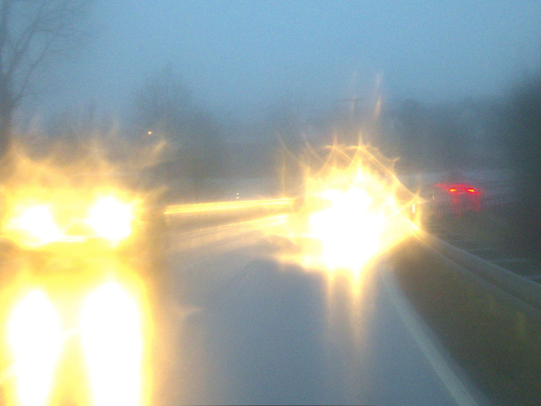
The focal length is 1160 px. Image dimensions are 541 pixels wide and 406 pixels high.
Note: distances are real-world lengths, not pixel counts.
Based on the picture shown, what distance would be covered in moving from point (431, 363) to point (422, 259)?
14459 mm

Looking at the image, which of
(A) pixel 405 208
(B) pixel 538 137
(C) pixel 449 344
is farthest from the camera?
(B) pixel 538 137

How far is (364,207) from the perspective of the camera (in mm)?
64074

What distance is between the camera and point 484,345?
1110cm

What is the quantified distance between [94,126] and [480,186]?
36.6 m

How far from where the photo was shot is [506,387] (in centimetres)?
896

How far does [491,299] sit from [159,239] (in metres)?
6.83

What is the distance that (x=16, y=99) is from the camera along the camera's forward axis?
65.6m

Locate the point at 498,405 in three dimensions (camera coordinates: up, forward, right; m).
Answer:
(-1.42, 8.18, 1.61)

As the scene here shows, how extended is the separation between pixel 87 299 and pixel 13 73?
48.5 metres

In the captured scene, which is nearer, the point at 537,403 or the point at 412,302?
the point at 537,403

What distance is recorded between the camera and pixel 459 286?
17490mm

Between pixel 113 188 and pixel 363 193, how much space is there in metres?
45.3

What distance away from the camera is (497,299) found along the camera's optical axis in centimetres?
1355

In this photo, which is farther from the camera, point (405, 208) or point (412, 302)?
point (405, 208)

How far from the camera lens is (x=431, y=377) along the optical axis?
962 cm

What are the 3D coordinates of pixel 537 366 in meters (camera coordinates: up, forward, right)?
(-1.40, 9.97, 2.30)

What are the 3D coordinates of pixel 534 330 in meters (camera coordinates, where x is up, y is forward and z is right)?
(-1.24, 11.38, 2.59)

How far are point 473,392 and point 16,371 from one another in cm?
354

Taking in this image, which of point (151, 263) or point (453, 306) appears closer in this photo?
point (453, 306)

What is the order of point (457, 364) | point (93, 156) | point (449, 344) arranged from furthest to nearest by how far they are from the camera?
point (93, 156) → point (449, 344) → point (457, 364)

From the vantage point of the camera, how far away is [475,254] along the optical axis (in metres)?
15.3

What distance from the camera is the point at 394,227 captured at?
25200 millimetres
